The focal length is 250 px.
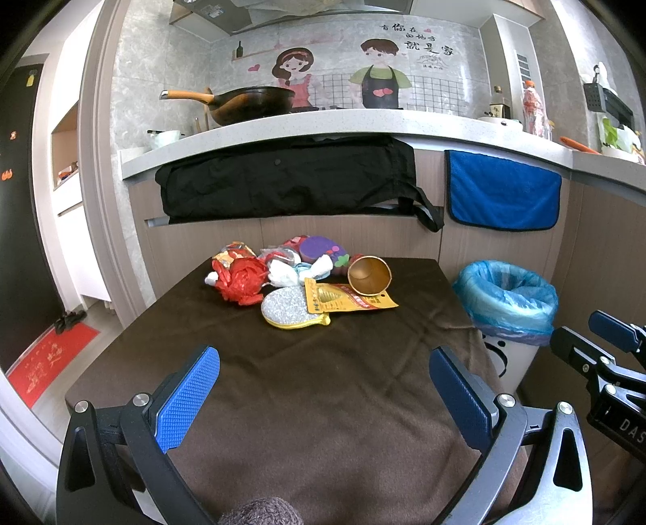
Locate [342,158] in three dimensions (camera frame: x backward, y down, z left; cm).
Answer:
(-49.3, -24.6, -4.1)

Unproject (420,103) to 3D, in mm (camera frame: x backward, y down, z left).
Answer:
(-832, -733, -417)

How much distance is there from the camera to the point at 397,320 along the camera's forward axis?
14.02 inches

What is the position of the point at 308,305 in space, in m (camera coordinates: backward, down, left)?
(-0.369, 0.049, 0.022)

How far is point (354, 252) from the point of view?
58.8 cm

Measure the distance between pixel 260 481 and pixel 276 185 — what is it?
0.531 meters

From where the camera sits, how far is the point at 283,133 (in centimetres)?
47.2

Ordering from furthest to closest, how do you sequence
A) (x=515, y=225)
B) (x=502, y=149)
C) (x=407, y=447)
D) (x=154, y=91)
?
1. (x=154, y=91)
2. (x=515, y=225)
3. (x=502, y=149)
4. (x=407, y=447)

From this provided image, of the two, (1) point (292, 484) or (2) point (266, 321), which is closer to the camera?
(1) point (292, 484)

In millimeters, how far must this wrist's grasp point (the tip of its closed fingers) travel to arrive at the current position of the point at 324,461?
137

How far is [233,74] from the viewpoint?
87.1cm

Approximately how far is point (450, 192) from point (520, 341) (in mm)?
343

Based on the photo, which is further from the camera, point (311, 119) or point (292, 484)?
point (311, 119)

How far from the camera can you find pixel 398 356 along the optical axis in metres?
0.287

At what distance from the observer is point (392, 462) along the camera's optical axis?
0.539ft

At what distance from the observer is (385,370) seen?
270mm

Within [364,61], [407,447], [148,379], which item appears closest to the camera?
[407,447]

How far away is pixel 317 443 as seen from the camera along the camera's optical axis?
190 mm

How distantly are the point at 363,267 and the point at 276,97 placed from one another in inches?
26.15

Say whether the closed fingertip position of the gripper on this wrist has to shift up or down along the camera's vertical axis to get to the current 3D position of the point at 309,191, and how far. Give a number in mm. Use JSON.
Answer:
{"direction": "up", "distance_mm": 214}

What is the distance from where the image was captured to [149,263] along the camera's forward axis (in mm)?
720

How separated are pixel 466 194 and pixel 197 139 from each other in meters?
0.651

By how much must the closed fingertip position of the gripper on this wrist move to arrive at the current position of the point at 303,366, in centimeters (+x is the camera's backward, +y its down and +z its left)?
(-15.4, 7.7, 2.4)

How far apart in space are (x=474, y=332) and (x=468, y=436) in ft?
0.992

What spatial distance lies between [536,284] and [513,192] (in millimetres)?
222

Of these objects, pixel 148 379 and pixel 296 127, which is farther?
pixel 296 127

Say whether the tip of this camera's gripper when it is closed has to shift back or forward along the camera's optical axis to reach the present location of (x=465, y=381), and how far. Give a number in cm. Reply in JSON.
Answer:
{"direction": "back", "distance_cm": 5.6}
